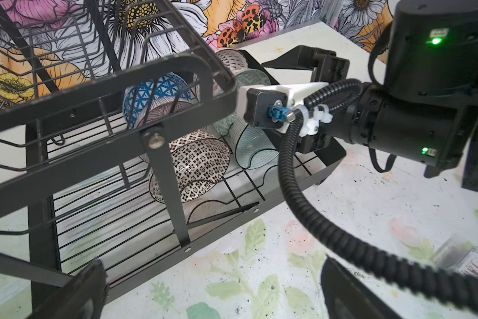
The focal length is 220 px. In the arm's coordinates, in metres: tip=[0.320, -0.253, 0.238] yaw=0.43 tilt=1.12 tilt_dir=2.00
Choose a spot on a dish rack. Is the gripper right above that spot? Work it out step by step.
Dish rack: at (38, 169)
Spot straight below the gripper: (211, 309)
Error right in the picture ≈ -0.074 m
Error up in the picture ≈ 0.033 m
Picture right, in the arm's axes = (cos(yaw), sin(yaw)) = (cos(0.43), sin(0.43)) = (0.909, 0.417)
Picture up, in the arm's axes = (-sin(yaw), cos(yaw)) = (-0.417, 0.909)
Move = error right * picture right + error up * picture up = -0.074 * (0.909, 0.417) + 0.033 * (-0.417, 0.909) = (-0.081, -0.001) m
Goal = tip + move = (0.320, -0.253) + (-0.081, -0.001) = (0.239, -0.254) m
Distance to move = sqrt((-0.081)^2 + (-0.001)^2) = 0.081 m
Lined up (within 0.02 m)? 0.081 >= 0.02, so no
